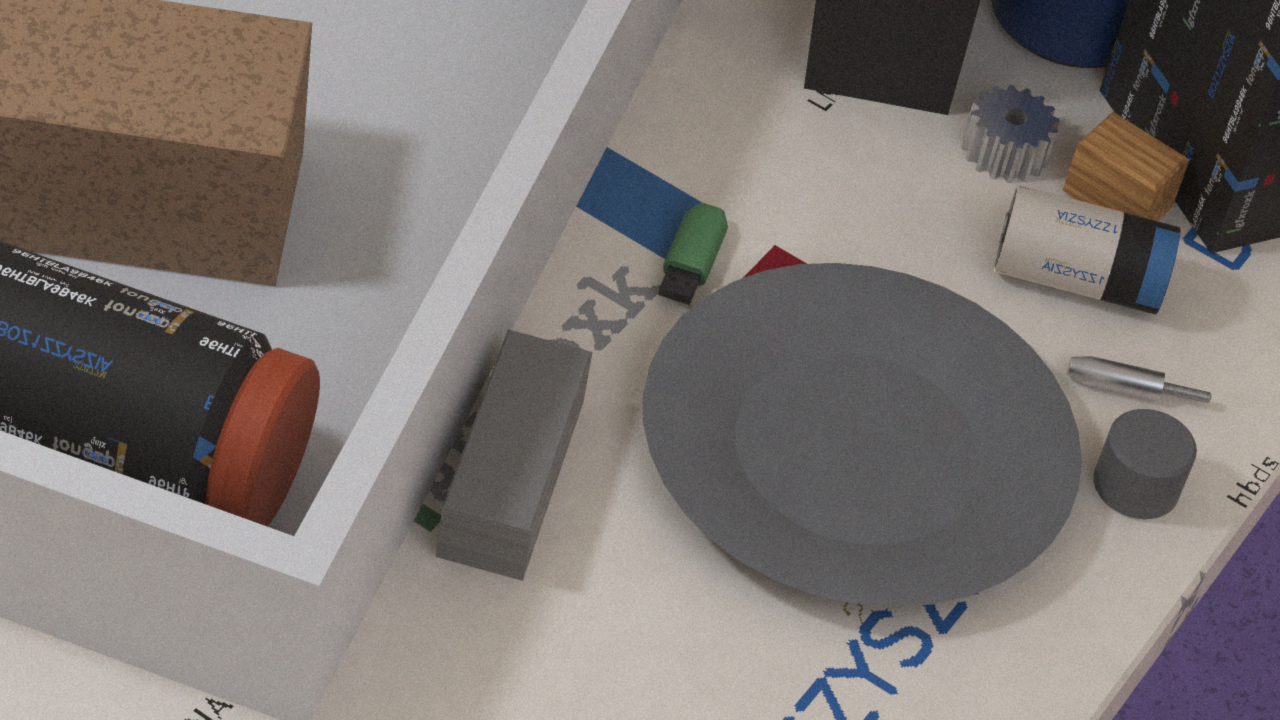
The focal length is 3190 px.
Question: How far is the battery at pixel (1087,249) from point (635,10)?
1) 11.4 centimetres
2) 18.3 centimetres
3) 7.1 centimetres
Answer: 2) 18.3 centimetres

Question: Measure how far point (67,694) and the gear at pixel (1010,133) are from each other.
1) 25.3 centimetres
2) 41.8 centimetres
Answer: 2) 41.8 centimetres

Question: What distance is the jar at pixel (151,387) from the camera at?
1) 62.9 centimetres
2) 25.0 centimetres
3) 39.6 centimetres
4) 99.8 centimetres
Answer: 4) 99.8 centimetres

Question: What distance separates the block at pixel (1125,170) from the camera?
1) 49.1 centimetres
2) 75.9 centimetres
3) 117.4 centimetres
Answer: 3) 117.4 centimetres

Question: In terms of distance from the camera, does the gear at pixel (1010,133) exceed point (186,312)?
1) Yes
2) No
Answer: 1) Yes

